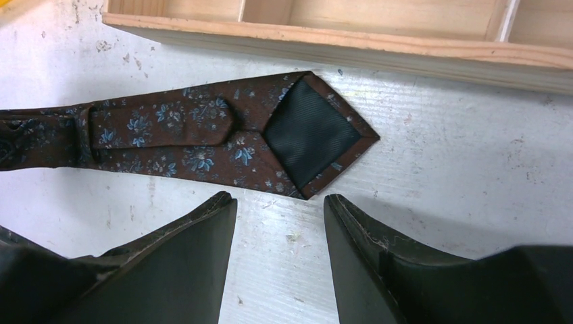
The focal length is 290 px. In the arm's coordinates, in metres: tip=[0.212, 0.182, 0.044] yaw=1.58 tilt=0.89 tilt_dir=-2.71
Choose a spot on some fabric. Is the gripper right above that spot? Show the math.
Fabric: pixel (267, 134)
Spot straight below the gripper: (305, 186)
Gap right in the picture ≈ -0.027 m
Gap up in the picture ≈ 0.032 m
Picture right, in the arm's axes = (cos(yaw), sin(yaw)) = (cos(1.58), sin(1.58)) = (-0.009, 1.000)
Picture up, in the arm's axes = (-sin(yaw), cos(yaw)) = (-1.000, -0.009)
Move = gap right · picture right + gap up · picture up = -0.027 · (-0.009, 1.000) + 0.032 · (-1.000, -0.009) = (-0.032, -0.027) m
Target = tip + move = (0.212, 0.182) + (-0.032, -0.027) = (0.180, 0.155) m
Length of the move = √((-0.032)² + (-0.027)²) = 0.042 m
Lined up (within 0.02 m)? 0.042 ≥ 0.02, so no
